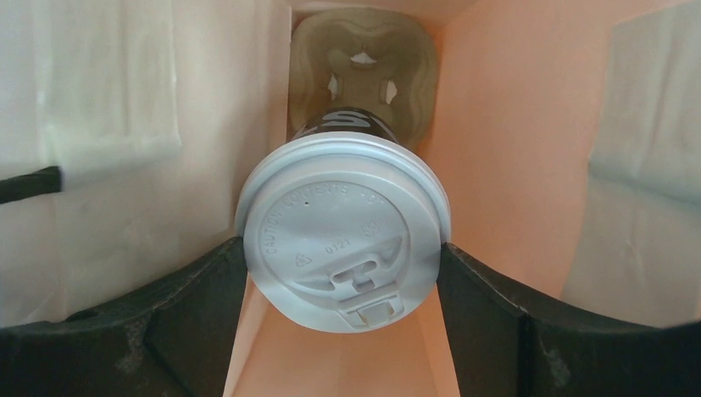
Looking through the camera, the spot at pixel (29, 336) is about 4.6 cm away.
Along the camera's viewing axis, the spot at pixel (222, 371) is 11.6 cm out.
The z-distance from the camera to the spot at pixel (372, 327) is 15.4 cm.
Of the spot at pixel (375, 171) and the spot at pixel (519, 312), the one in front from the camera's view is the spot at pixel (519, 312).
The photo places the spot at pixel (230, 268) at a depth of 12.4 cm.
The distance of the spot at pixel (362, 219) from the spot at pixel (372, 327) is about 5.1 cm.
From where the picture was taken, the spot at pixel (362, 219) is about 13.4 cm away.
Measured point to point, the spot at pixel (222, 371) and the spot at pixel (29, 336) are 8.0 cm apart.
